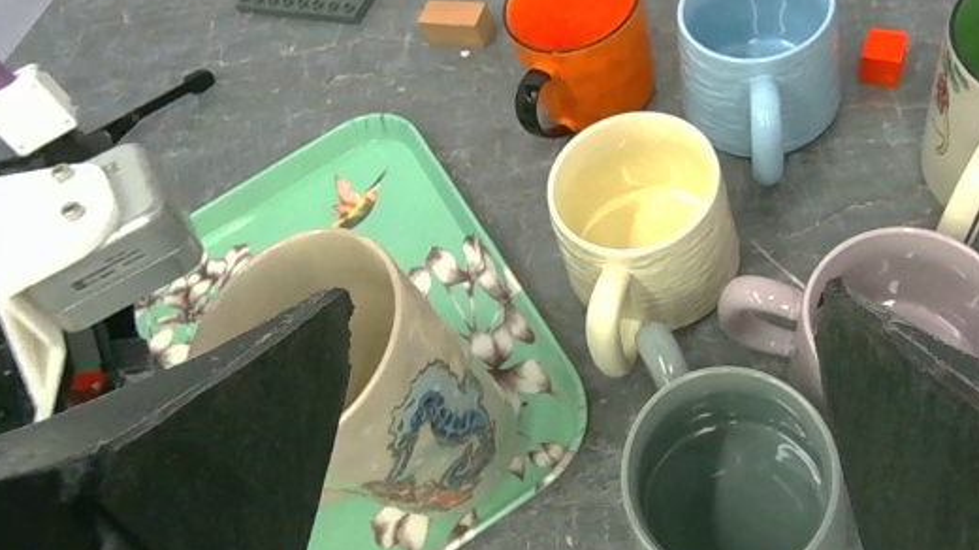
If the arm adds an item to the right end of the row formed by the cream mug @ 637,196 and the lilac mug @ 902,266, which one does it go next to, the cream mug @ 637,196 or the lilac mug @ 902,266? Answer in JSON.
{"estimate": "the lilac mug"}

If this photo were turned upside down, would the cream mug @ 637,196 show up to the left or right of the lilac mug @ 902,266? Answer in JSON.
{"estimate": "right"}

